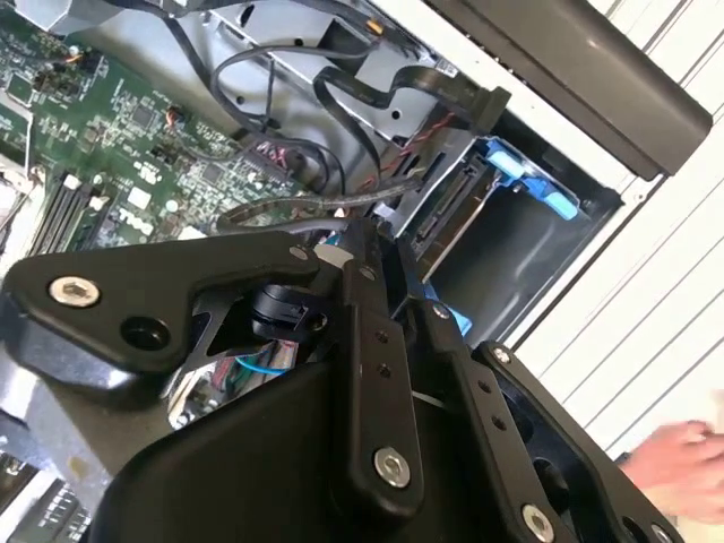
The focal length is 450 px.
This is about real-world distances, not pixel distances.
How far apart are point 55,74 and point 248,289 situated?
30.6 cm

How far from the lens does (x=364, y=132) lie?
238 millimetres

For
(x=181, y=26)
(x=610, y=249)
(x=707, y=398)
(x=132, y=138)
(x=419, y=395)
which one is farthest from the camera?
(x=707, y=398)

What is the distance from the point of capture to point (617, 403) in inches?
16.52

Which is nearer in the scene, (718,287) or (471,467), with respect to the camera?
(471,467)

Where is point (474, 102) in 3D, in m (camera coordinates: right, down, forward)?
(0.036, -0.053, 0.142)

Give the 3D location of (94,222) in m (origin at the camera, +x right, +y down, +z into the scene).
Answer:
(-0.195, -0.034, 0.327)

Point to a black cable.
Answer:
(285, 203)

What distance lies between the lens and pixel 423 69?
14.4 centimetres

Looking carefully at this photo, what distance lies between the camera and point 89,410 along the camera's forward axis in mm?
64

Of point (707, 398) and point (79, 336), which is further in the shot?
point (707, 398)

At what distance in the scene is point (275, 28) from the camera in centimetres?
22.7

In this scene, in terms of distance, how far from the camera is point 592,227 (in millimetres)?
200

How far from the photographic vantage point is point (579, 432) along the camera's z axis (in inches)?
3.98

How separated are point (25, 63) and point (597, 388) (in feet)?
1.719

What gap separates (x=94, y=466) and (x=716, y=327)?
1.587 feet

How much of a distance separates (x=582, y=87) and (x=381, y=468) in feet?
0.550

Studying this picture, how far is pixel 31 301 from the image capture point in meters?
0.063
